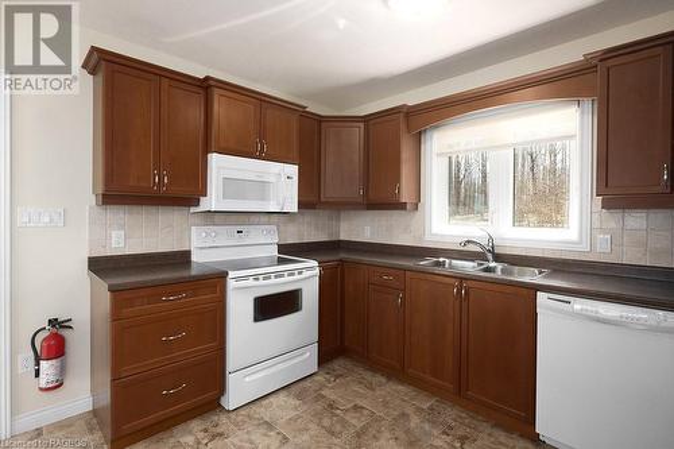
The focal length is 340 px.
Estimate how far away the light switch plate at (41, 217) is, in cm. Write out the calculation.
Opposite edges: (17, 217), (65, 217)
Actual span ≈ 29.5 cm
Apparent span = 65 − 17 = 48 px
Distance from the camera = focal length × actual span / apparent span = 340 × 29.5 / 48 = 209.0 cm
